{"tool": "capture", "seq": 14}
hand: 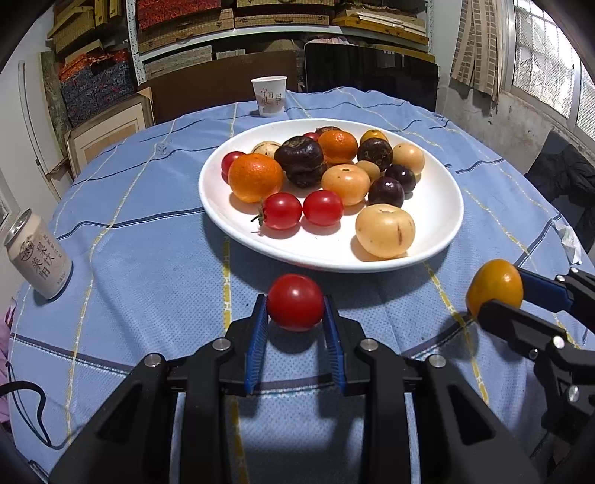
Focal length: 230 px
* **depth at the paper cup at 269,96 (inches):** 15.1
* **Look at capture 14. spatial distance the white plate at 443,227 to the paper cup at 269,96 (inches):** 15.7
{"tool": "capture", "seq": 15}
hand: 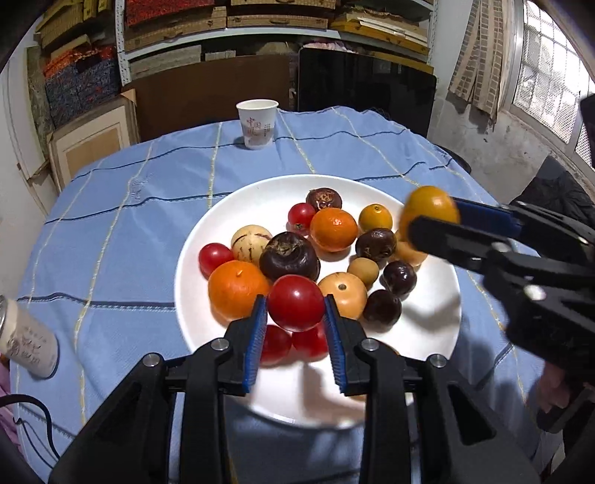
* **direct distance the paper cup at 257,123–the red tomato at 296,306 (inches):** 13.6
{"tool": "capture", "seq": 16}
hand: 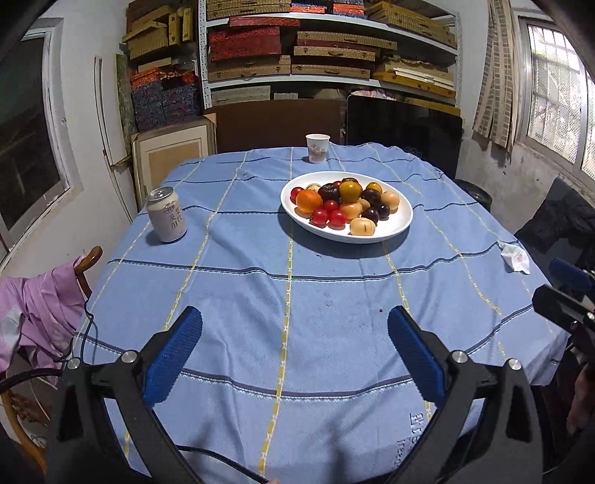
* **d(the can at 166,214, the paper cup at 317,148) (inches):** 18.6
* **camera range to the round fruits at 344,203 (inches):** 16.3
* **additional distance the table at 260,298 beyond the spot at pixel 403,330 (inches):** 7.9
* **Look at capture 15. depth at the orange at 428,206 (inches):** 4.0
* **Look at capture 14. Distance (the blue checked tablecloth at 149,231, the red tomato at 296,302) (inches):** 7.2
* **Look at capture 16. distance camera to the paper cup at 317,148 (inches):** 25.2
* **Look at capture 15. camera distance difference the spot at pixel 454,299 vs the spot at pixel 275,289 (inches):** 2.3
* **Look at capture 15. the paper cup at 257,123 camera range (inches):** 13.7
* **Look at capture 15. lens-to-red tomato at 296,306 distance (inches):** 4.1
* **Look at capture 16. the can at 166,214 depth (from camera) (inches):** 13.8
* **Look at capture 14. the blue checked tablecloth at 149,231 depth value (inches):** 8.0
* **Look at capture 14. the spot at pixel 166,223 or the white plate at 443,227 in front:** white plate at 443,227
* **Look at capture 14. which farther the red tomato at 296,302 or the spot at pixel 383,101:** spot at pixel 383,101
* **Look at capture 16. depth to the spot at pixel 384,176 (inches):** 23.8
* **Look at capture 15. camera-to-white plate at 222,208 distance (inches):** 8.8
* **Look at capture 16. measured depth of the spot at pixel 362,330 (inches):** 9.8
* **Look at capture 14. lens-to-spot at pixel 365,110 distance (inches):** 17.4
